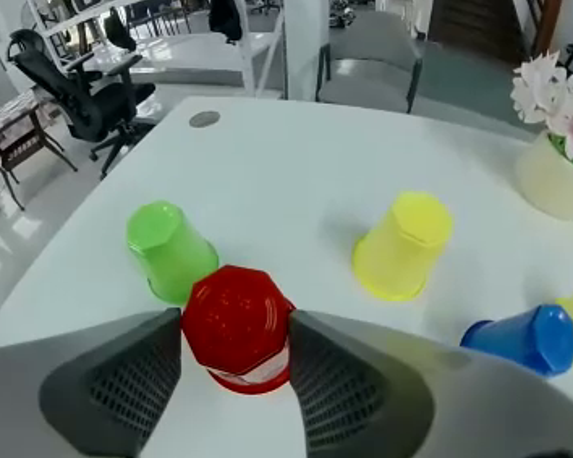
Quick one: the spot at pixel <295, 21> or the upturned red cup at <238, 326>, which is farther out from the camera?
The spot at pixel <295, 21> lies farther out.

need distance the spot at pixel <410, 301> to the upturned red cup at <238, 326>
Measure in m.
My estimate is 0.177 m.

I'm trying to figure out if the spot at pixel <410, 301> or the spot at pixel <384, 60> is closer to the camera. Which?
Pretty sure it's the spot at pixel <410, 301>.

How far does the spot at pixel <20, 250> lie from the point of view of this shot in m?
About 1.076 m.

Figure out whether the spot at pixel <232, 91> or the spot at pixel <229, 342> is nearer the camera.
Closer: the spot at pixel <229, 342>

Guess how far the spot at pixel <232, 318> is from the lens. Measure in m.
The depth is 0.099 m.

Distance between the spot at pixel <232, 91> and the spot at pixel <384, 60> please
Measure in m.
They're about 1.186 m apart.

